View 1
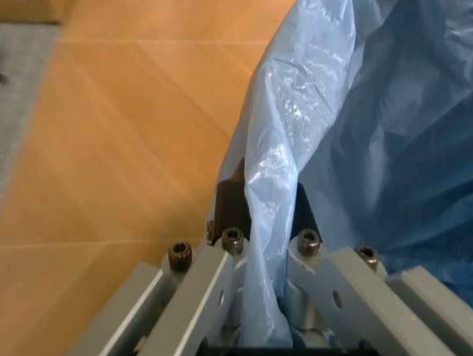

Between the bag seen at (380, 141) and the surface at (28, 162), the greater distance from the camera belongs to the surface at (28, 162).
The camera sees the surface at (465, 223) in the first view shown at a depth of 192 millimetres.
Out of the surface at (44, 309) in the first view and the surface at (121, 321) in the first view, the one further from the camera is the surface at (44, 309) in the first view.
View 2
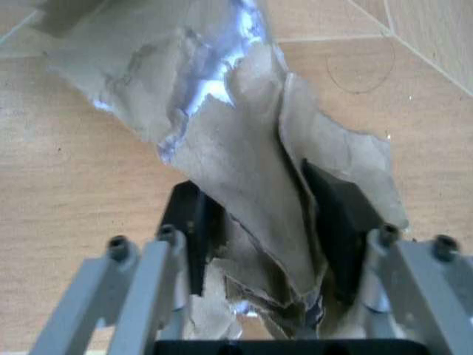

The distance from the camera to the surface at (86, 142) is 148 millimetres.
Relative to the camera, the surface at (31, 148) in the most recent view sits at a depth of 149 millimetres.
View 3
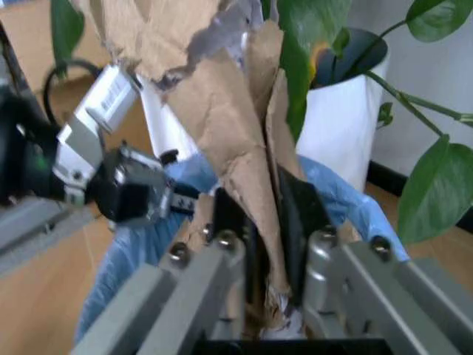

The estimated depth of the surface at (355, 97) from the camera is 360 millimetres.
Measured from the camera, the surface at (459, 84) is 556 millimetres away.
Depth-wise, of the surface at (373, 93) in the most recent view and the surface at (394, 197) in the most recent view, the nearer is the surface at (373, 93) in the most recent view.
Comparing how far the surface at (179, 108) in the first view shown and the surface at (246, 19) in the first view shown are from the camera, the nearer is the surface at (179, 108) in the first view shown.
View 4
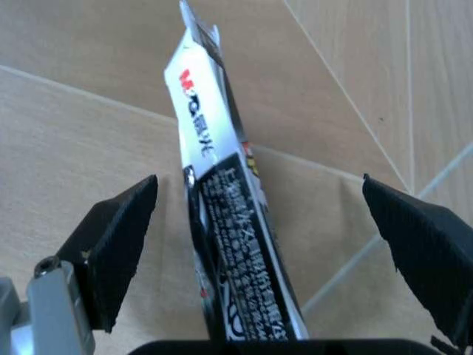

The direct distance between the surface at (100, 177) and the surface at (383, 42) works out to 206 millimetres.
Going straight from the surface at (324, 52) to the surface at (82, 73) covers 165 millimetres.
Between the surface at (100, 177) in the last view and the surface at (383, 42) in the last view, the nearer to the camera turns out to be the surface at (100, 177) in the last view.
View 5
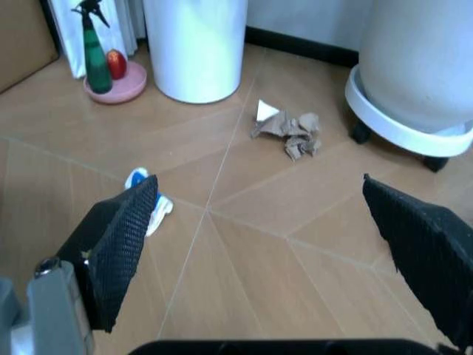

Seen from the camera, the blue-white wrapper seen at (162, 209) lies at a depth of 547 millimetres.
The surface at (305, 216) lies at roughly 605 millimetres from the camera.
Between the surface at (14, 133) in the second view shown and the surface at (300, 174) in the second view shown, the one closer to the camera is the surface at (300, 174) in the second view shown.
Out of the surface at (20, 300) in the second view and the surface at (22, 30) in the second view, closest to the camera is the surface at (20, 300) in the second view.
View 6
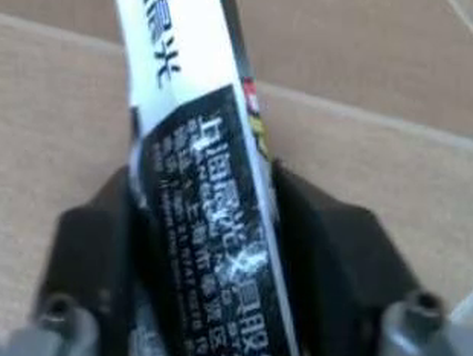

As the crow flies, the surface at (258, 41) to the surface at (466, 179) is 61 millimetres.
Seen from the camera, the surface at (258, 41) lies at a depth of 141 millimetres.
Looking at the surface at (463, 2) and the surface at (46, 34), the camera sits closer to the surface at (46, 34).
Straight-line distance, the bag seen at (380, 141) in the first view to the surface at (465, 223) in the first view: 76 millimetres.
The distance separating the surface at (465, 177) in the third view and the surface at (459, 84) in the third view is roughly 480 millimetres.
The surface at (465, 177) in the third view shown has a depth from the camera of 230 millimetres.
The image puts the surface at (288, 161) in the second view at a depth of 128 millimetres.
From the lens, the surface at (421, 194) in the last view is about 135 millimetres away.
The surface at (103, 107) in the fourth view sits 150 millimetres from the camera.
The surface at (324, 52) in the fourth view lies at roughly 167 millimetres from the camera.
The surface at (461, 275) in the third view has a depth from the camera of 554 millimetres.
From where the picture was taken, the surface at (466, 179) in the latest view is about 138 millimetres away.
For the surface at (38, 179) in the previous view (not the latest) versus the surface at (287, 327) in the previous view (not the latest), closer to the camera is the surface at (287, 327) in the previous view (not the latest).
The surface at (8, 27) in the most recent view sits 130 millimetres from the camera.
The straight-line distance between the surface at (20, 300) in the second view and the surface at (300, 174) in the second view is 159 millimetres.
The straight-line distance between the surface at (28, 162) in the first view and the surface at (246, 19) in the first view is 555 millimetres.
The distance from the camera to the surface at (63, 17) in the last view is 133 millimetres.
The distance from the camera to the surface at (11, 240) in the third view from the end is 128 millimetres.
